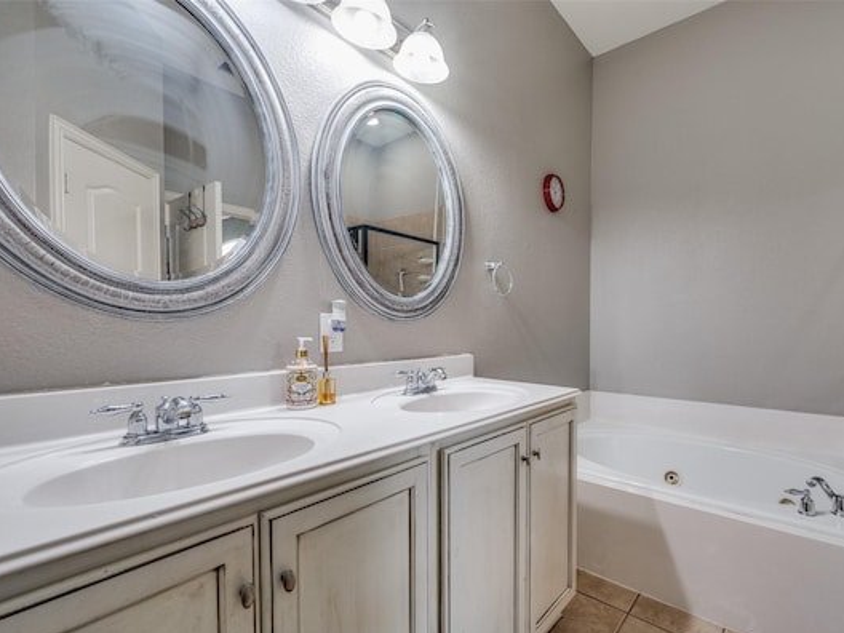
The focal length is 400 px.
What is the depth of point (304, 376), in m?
1.064
